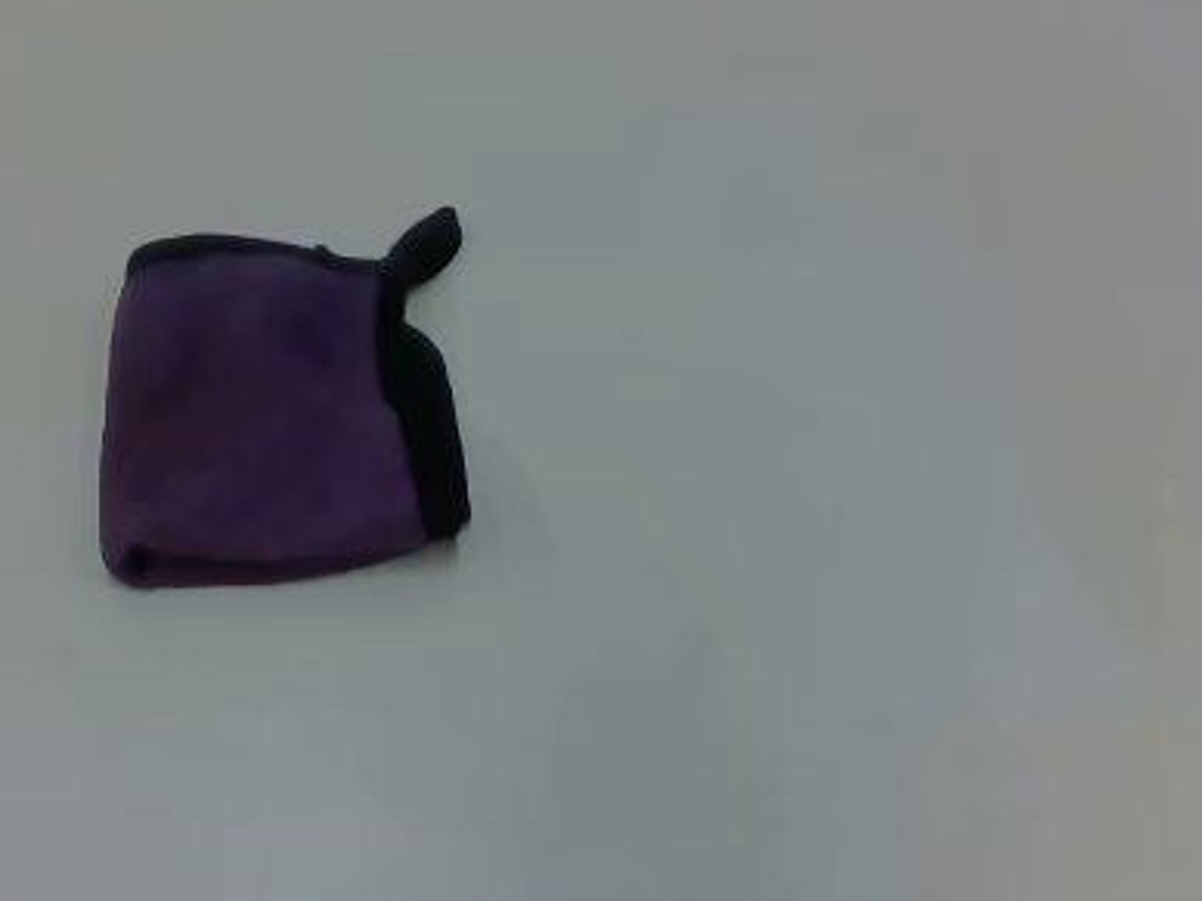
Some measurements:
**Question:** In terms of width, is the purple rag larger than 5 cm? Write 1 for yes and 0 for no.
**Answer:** 1

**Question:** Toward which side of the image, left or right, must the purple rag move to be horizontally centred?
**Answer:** right

